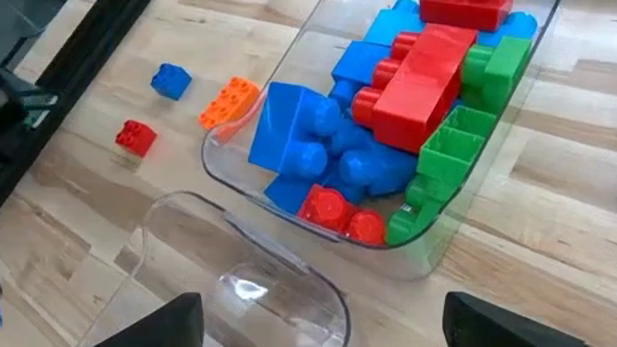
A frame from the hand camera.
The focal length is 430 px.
Which way should the camera pan to bring the small blue block near 171,80 to the centre of the view, right or left? left
In a depth visualization where nearer surfaces are drawn brighter, which would appear brighter, the small blue block near 171,80 or the larger blue block near 301,115? the larger blue block
